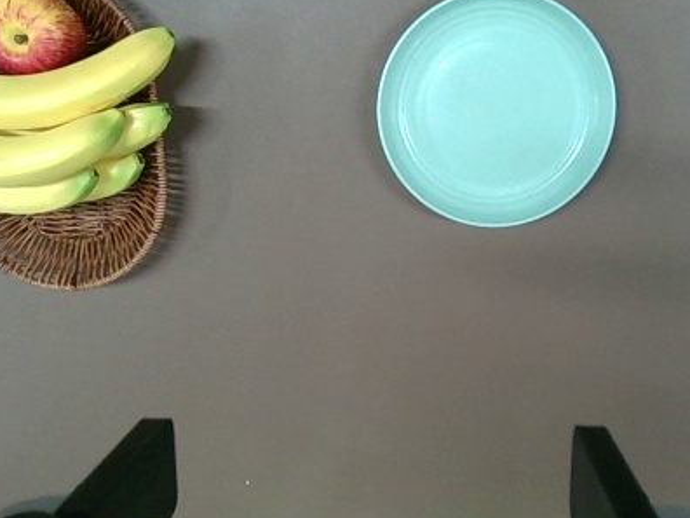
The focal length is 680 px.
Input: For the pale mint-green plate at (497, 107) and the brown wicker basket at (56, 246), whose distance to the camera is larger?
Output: The brown wicker basket.
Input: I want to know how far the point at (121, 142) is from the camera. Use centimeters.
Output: Approx. 55.7 cm.
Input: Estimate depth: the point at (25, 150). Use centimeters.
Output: Approx. 53.6 cm.
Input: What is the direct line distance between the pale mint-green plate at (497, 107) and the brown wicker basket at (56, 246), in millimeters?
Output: Approx. 424 mm.
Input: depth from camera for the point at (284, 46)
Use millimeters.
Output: Approx. 583 mm.
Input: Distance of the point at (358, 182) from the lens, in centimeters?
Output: Approx. 61.0 cm.
